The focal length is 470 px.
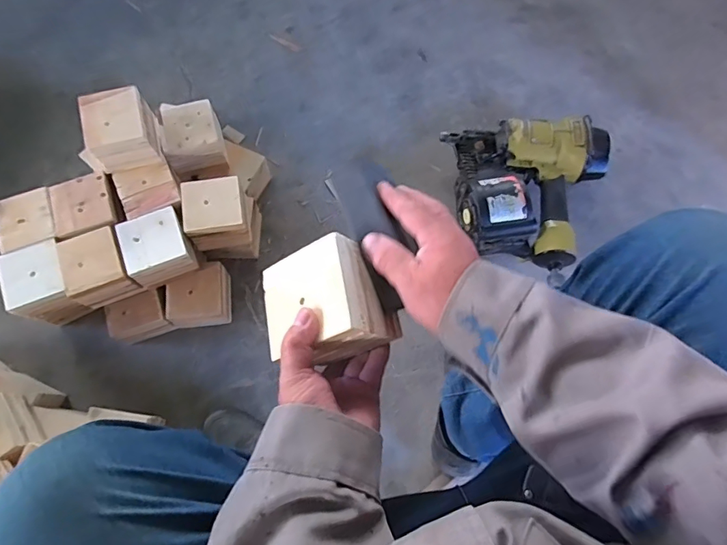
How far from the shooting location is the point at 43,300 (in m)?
0.730

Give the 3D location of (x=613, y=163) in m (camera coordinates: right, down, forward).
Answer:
(0.521, -0.227, 0.971)

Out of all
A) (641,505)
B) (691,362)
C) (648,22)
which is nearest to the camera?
(641,505)

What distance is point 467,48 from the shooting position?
42.53 inches

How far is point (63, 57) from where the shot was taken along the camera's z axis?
103.9 cm

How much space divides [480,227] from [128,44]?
91.3 cm

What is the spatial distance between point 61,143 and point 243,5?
0.523 m

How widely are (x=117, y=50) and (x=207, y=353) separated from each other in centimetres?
75.9

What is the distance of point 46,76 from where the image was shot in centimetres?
102.9

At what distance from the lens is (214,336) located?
0.821 m

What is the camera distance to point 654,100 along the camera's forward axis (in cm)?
108.0

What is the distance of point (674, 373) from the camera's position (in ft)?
0.992

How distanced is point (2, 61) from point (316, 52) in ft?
2.234

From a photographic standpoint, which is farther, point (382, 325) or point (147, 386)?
point (147, 386)

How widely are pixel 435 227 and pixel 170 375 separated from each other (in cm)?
62.6

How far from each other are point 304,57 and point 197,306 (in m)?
0.620

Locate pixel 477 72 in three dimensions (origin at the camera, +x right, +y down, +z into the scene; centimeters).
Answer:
(25.6, -45.2, 105.1)

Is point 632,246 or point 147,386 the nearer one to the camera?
point 632,246

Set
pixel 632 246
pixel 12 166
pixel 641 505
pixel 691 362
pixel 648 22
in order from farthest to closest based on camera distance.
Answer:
pixel 648 22 → pixel 12 166 → pixel 632 246 → pixel 691 362 → pixel 641 505

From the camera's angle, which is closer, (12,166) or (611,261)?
(611,261)

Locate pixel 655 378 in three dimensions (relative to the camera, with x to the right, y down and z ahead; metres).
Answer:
(0.186, 0.068, 0.298)

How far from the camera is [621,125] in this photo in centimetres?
101.2

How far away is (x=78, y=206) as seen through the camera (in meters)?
0.763
